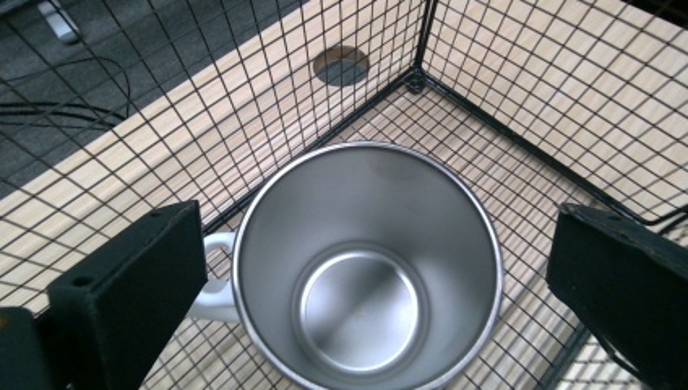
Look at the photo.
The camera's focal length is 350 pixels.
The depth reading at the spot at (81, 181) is 26.3 cm.
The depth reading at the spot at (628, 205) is 23.6 cm.
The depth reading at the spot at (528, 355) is 20.0 cm.
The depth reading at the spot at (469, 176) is 25.5 cm.
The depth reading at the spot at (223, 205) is 24.9 cm.
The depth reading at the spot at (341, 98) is 27.3 cm.
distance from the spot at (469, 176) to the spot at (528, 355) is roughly 11.9 cm
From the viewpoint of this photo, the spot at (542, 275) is 21.9 cm away.
